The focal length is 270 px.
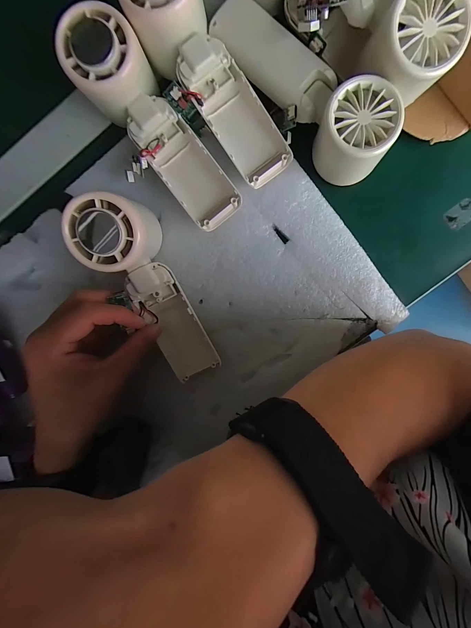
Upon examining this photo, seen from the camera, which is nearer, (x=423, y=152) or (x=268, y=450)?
(x=268, y=450)

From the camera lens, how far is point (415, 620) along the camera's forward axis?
11.5 cm

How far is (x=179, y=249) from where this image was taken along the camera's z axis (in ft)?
0.822

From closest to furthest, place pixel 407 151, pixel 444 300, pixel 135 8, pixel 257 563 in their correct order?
pixel 257 563 → pixel 135 8 → pixel 407 151 → pixel 444 300

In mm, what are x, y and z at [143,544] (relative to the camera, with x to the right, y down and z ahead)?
(-23, 58, 70)

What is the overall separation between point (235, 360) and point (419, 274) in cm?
19.0

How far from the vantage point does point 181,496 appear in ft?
0.262

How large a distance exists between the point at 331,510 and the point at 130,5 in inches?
12.12

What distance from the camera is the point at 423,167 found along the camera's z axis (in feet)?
0.740

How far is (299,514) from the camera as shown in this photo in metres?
0.084

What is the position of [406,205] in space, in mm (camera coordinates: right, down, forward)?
(156, -98, 231)

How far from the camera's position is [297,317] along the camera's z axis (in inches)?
9.70

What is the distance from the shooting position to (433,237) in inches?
9.18

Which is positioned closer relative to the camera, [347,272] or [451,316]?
[347,272]

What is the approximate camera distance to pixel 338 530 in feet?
0.274

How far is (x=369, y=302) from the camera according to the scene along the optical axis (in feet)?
0.789

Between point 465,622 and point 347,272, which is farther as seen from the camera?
point 347,272

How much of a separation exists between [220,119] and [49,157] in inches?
6.63

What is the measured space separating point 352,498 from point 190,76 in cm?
27.6

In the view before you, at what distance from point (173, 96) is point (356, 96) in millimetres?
134

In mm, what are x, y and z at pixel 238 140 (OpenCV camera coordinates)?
(4, -146, 226)

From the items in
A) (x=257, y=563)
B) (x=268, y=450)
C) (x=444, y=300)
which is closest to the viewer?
(x=257, y=563)

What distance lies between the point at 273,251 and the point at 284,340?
3.25 inches
